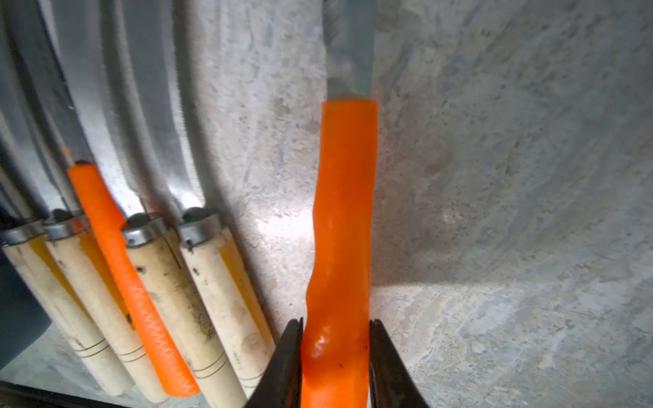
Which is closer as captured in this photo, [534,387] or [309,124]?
[309,124]

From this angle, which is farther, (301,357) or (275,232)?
(275,232)

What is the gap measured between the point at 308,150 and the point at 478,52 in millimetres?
60

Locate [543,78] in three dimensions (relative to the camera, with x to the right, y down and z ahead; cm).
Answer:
(6.1, -3.3, 6.6)

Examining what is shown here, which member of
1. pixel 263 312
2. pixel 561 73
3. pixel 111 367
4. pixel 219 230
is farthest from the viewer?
pixel 111 367

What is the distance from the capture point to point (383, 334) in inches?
3.28

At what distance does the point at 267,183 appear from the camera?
0.318 ft

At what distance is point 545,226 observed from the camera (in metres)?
0.082

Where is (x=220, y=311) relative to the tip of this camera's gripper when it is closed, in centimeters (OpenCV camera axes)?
(-5.2, -0.4, 1.0)

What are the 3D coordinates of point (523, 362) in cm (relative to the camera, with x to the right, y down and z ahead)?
(9.0, 7.1, 10.9)

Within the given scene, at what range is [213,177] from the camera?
0.101 metres

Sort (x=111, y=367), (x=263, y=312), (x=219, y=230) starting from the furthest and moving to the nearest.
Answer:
(x=111, y=367), (x=263, y=312), (x=219, y=230)

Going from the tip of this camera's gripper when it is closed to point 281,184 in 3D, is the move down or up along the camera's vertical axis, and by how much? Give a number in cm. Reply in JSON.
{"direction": "up", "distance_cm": 5.8}

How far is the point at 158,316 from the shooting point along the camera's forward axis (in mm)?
130

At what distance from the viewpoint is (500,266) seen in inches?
3.58

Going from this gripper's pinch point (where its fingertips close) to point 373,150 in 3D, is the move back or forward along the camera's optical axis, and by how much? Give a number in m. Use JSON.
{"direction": "back", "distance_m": 0.018}

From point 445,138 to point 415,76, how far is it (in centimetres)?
2.1

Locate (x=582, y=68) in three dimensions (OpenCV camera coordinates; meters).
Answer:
(0.069, -0.035, 0.063)

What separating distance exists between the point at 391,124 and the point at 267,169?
0.167ft

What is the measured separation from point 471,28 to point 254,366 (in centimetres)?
15.9

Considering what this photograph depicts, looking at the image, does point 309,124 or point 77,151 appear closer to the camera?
point 309,124

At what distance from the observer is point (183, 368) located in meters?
0.143

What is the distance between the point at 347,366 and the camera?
0.079 m

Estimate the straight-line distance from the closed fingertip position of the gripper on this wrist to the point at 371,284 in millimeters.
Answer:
26

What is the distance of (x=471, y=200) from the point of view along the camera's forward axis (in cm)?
8.3

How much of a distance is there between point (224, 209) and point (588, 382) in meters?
0.184

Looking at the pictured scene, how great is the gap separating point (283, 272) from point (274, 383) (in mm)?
55
